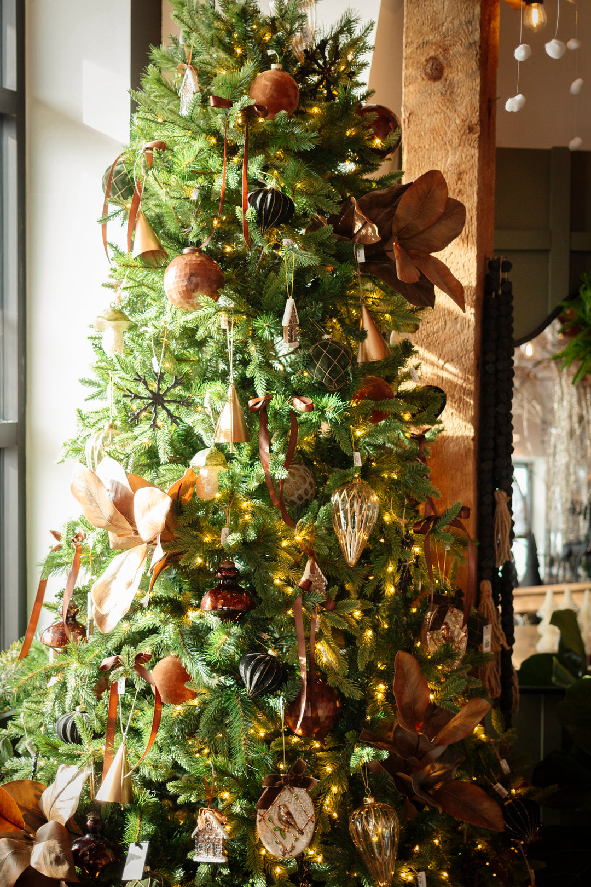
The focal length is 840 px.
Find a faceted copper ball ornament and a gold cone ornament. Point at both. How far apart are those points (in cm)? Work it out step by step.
Faceted copper ball ornament: at (192, 278), depth ~ 133.1 cm
Gold cone ornament: at (353, 517), depth ~ 133.9 cm
Gap across the image ~ 45.7 cm
Depth gap = 133.9 - 133.1 = 0.8 cm
Straight-line distance = sqrt(gap across the image**2 + depth gap**2) = sqrt(45.7**2 + 0.8**2) = 45.7 cm
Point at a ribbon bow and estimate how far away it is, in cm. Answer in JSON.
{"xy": [244, 160], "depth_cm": 134.3}
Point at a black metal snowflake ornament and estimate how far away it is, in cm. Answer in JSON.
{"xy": [156, 398], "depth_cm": 140.6}
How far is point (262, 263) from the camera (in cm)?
142.8
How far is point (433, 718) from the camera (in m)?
1.42
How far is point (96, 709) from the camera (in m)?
1.43
